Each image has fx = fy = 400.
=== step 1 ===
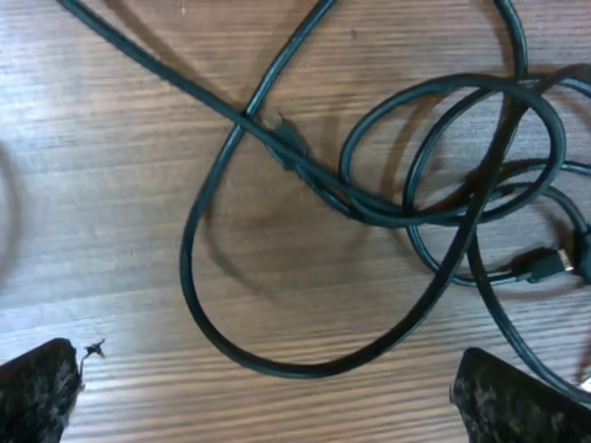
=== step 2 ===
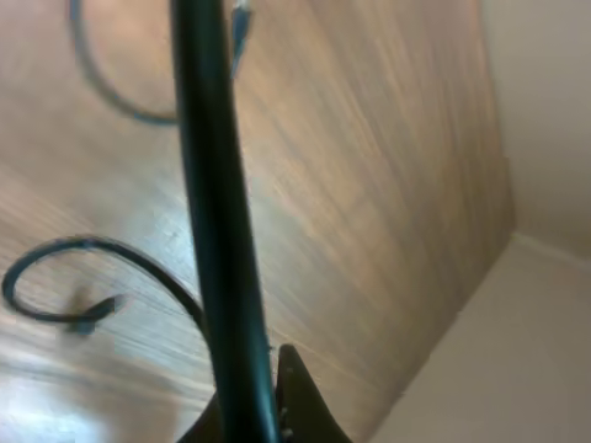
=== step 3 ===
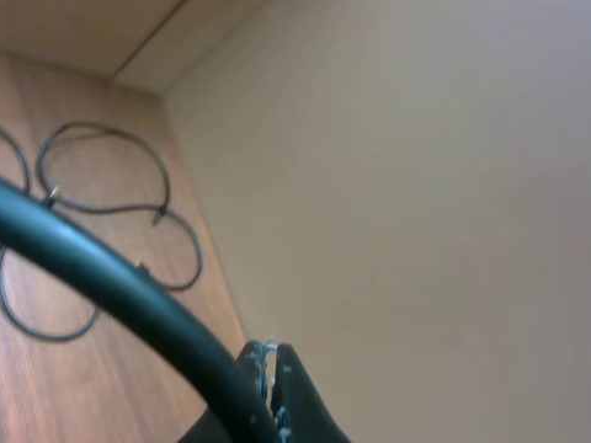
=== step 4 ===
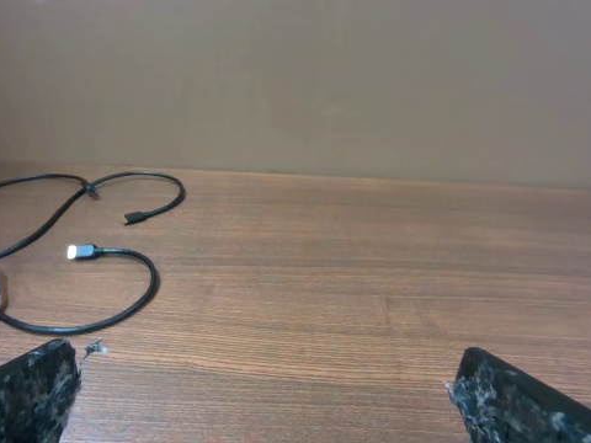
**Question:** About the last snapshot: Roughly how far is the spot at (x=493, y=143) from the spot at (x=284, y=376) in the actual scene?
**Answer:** Roughly 48.4 cm.

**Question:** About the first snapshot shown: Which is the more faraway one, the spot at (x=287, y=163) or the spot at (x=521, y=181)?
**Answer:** The spot at (x=521, y=181).

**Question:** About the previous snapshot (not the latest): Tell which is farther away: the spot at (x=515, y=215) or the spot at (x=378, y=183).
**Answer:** The spot at (x=378, y=183).

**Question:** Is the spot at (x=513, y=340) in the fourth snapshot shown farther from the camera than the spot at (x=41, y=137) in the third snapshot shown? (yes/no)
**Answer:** No.

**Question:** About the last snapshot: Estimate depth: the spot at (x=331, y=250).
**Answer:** Roughly 44.6 cm.

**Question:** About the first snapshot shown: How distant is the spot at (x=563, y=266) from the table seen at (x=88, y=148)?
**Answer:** Roughly 26.6 cm.

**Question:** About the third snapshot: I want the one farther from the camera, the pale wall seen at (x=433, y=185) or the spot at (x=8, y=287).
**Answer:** The pale wall seen at (x=433, y=185).

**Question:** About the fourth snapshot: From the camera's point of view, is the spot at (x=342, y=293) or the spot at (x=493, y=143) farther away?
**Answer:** The spot at (x=493, y=143).

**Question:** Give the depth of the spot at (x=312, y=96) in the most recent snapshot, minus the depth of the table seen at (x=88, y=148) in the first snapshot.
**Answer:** 39.4 cm.

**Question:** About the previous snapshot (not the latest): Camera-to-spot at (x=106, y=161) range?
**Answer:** Roughly 61.1 cm.

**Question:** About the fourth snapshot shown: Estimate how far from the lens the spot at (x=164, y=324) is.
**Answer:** Roughly 33.4 cm.

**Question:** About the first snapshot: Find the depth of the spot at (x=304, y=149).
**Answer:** Roughly 19.6 cm.

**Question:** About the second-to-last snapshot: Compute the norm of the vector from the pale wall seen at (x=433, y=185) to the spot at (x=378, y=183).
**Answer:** Roughly 7.5 cm.

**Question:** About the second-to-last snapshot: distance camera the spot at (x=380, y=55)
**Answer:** Roughly 56.3 cm.

